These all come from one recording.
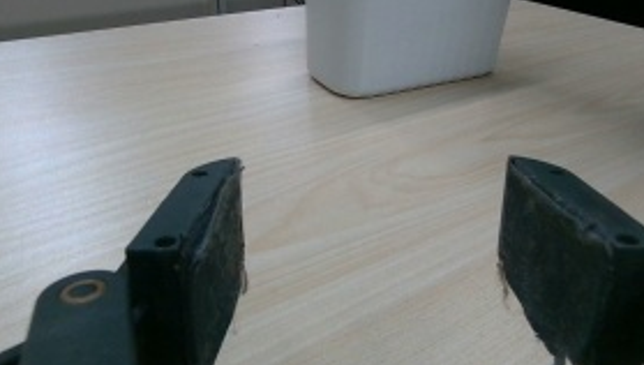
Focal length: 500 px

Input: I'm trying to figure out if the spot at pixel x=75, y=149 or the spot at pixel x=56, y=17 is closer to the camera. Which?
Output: the spot at pixel x=75, y=149
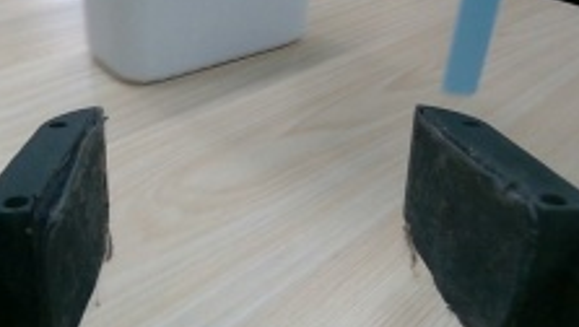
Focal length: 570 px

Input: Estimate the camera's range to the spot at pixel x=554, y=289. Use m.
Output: 0.077 m
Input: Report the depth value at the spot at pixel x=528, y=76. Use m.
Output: 0.393 m
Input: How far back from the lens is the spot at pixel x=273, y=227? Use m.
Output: 0.241 m
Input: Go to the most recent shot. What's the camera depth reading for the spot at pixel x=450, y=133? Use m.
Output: 0.095 m
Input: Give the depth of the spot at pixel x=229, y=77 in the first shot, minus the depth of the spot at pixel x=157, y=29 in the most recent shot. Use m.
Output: 0.066 m
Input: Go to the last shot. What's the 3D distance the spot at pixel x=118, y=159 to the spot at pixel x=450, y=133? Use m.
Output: 0.198 m
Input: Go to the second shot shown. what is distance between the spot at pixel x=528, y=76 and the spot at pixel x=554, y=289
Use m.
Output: 0.348 m
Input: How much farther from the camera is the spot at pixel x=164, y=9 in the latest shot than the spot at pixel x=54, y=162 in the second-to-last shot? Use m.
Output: 0.039 m
